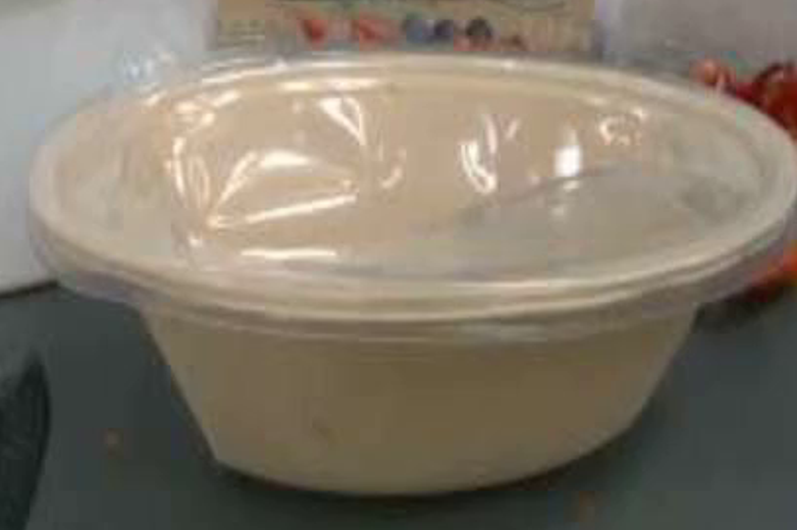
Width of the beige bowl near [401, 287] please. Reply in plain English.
From the image, the width of the beige bowl near [401, 287] is estimated at 16.1 centimetres.
